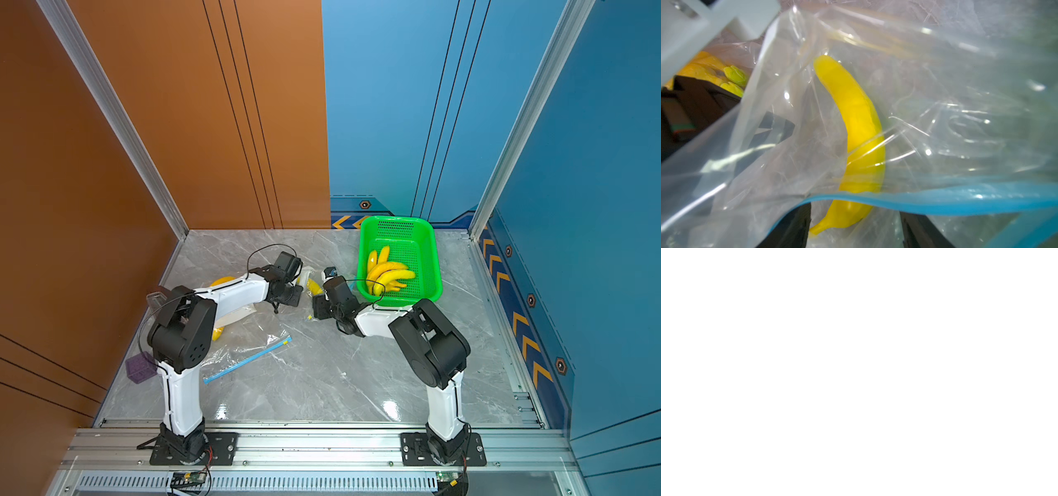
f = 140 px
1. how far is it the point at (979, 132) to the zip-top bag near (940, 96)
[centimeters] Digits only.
4.5
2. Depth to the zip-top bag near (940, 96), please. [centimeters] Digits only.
14.3
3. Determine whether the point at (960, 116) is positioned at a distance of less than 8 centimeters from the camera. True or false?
false
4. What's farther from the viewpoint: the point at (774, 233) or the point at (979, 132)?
point at (979, 132)
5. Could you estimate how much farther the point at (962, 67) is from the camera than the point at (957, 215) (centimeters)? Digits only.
4.0
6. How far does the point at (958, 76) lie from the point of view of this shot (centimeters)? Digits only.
14.5
